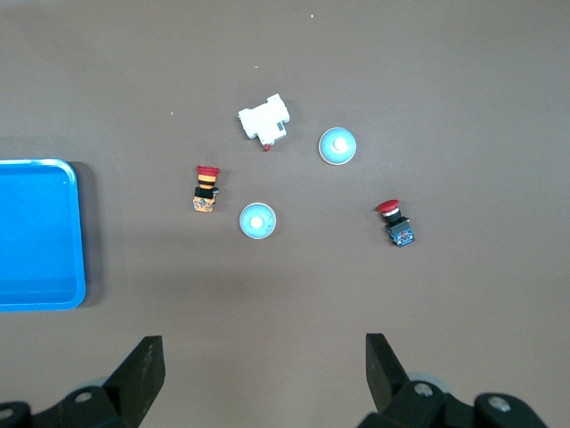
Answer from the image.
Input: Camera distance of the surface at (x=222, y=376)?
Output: 25.5 inches
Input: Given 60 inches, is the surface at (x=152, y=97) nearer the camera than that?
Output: yes
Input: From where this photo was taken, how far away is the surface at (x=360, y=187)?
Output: 24.2 inches
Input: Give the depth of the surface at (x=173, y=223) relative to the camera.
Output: 24.4 inches
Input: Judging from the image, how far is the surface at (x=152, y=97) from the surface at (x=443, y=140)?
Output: 20.3 inches
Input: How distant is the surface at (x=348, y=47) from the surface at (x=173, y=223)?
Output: 17.2 inches
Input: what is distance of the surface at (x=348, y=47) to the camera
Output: 23.3 inches
